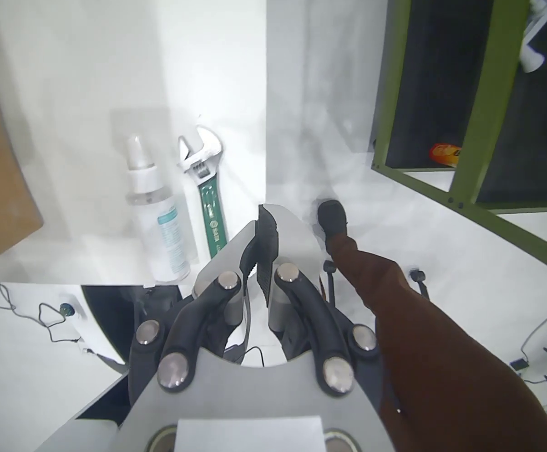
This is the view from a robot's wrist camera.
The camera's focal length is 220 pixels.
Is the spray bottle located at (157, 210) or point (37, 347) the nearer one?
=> spray bottle located at (157, 210)
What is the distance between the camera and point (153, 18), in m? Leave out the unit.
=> 0.143
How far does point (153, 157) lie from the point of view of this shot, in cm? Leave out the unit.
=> 19.0
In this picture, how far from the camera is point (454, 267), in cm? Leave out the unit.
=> 105.7
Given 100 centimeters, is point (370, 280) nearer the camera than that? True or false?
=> true
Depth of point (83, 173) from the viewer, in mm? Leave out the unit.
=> 192
